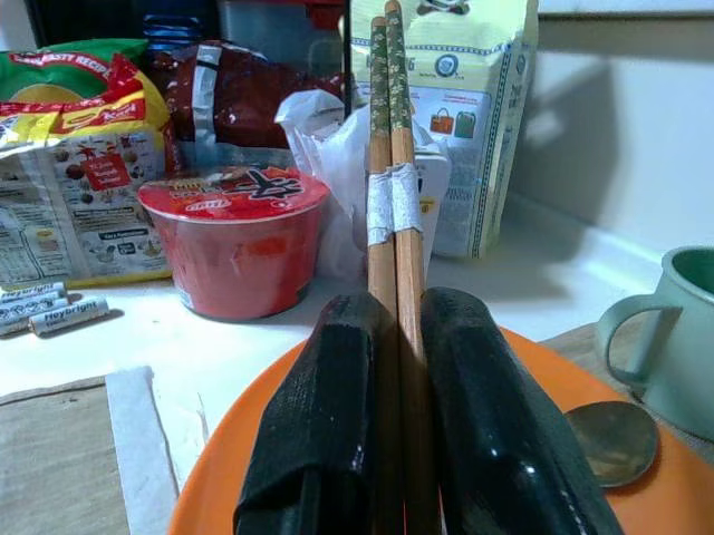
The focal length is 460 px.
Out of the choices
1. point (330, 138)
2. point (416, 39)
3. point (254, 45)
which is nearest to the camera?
point (330, 138)

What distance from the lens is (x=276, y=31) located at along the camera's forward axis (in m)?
0.419

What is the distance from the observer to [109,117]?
319 mm

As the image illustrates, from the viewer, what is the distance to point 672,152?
342 mm

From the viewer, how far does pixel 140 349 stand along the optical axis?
11.62 inches

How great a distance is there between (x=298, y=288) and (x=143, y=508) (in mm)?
174

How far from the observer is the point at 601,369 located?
0.898 ft

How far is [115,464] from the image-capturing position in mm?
216

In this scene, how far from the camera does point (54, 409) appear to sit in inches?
9.61

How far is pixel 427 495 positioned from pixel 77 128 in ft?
1.135

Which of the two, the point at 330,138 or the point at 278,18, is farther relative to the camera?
the point at 278,18

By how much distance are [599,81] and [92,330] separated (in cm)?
44.4

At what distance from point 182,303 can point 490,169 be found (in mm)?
265

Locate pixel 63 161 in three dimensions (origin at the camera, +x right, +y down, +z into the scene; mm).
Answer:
(-205, -73, 308)

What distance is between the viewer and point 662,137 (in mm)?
347

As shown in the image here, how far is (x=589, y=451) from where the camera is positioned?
0.218 metres

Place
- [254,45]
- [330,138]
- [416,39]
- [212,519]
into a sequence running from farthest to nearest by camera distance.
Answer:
[254,45]
[416,39]
[330,138]
[212,519]

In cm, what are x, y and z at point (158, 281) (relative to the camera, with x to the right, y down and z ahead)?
(-16.6, 1.2, 36.8)

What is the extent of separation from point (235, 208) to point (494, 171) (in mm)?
209

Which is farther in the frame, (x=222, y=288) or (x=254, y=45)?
(x=254, y=45)

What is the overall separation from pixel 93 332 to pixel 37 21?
0.292 meters

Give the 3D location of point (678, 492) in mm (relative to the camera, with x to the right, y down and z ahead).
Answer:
(142, 101, 202)

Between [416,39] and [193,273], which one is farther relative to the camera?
[416,39]
